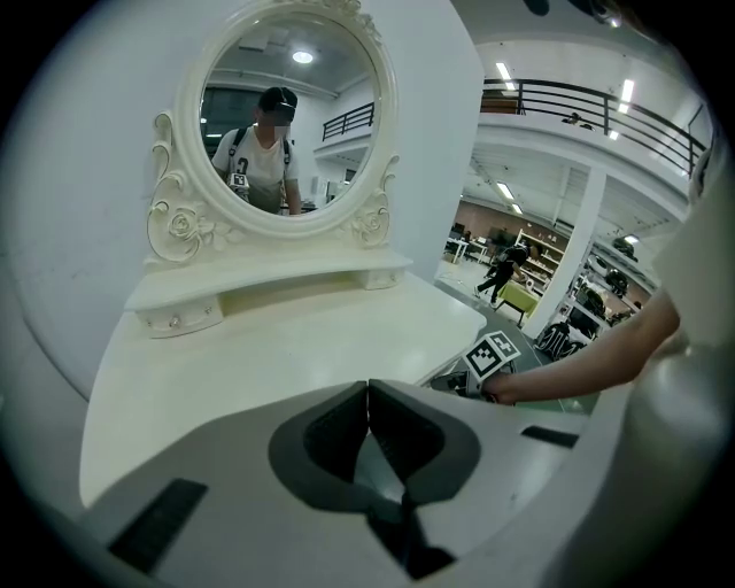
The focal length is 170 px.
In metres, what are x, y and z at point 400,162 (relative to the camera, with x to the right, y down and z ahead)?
(0.124, -0.458, 0.506)

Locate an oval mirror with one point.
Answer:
(287,114)

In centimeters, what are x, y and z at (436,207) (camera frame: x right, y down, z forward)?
(35.3, -42.7, 75.3)

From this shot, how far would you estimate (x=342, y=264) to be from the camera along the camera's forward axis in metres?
0.438

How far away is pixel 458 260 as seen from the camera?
4.969 metres

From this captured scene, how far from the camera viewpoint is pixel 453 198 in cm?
79.9

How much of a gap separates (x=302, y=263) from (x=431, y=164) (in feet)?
2.150

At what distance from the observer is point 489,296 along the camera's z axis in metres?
3.238

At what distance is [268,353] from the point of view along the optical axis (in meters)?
0.275

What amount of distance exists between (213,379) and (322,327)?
0.222 metres

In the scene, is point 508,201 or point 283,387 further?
point 508,201

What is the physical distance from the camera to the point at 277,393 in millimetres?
219

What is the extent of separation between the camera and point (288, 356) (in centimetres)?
28.0

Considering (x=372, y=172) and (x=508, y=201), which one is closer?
(x=372, y=172)

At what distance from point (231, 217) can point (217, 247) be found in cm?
7.6

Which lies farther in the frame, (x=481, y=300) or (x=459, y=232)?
(x=459, y=232)

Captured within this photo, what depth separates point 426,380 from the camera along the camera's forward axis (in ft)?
0.969

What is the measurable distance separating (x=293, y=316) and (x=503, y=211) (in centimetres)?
635.2
